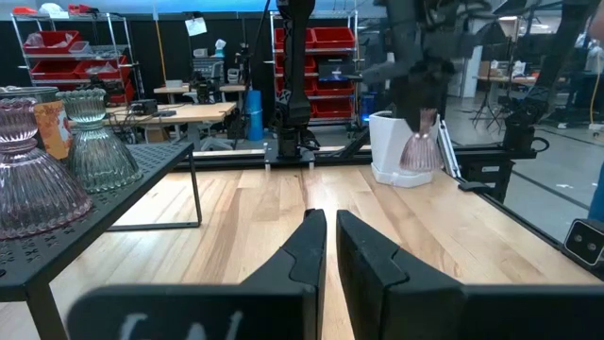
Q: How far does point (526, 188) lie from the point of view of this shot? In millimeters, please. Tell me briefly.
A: The camera sees point (526, 188) at a depth of 2377 mm.
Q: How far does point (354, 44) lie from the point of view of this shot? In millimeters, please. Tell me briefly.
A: The camera sees point (354, 44) at a depth of 4504 mm.
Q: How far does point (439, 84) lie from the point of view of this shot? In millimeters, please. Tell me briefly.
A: The camera sees point (439, 84) at a depth of 449 mm.
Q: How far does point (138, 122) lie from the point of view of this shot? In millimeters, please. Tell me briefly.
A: The camera sees point (138, 122) at a depth of 2001 mm.
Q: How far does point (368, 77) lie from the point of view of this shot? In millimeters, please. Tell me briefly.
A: The camera sees point (368, 77) at a depth of 425 mm.
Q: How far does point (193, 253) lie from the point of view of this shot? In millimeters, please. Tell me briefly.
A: The camera sees point (193, 253) at a depth of 427 mm.
